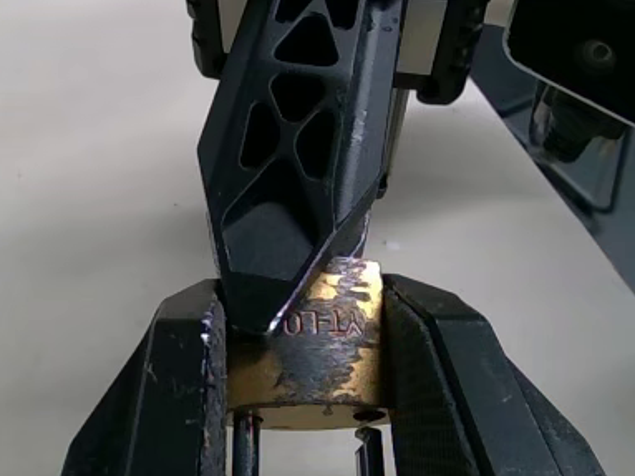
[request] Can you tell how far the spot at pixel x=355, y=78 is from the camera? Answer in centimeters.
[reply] 10.1
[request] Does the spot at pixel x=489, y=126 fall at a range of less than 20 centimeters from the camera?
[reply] No
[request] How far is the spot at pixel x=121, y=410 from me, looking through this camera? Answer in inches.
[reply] 2.6
